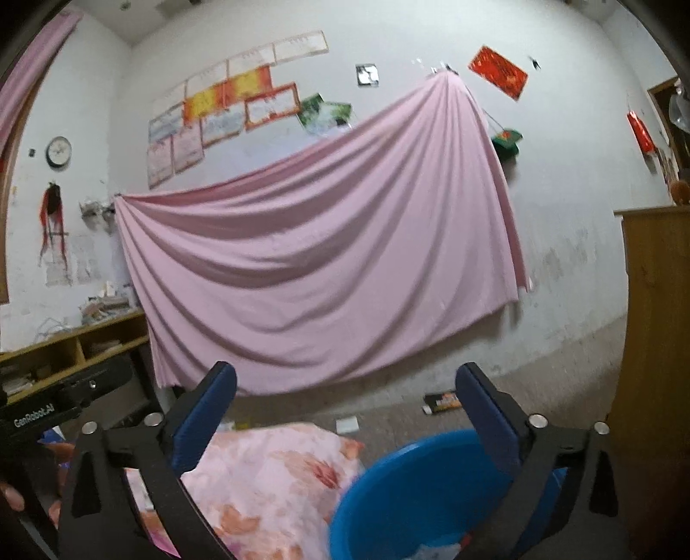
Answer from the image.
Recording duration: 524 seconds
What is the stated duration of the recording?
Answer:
The stated duration of the recording is 524 seconds.
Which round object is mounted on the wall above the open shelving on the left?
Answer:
A clock
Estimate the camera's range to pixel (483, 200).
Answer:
Around 900 mm.
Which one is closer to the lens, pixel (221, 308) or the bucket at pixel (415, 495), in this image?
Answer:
The bucket at pixel (415, 495).
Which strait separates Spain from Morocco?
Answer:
The Strait of Gibraltar
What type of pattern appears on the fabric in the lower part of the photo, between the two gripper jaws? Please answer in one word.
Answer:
Floral
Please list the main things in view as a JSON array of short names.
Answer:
["pink hanging cloth", "blue tub", "papers on wall", "wall clock", "wooden shelving", "wooden cabinet", "bedding", "gripper jaws"]
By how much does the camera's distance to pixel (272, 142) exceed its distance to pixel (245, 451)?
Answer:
Around 723 mm.
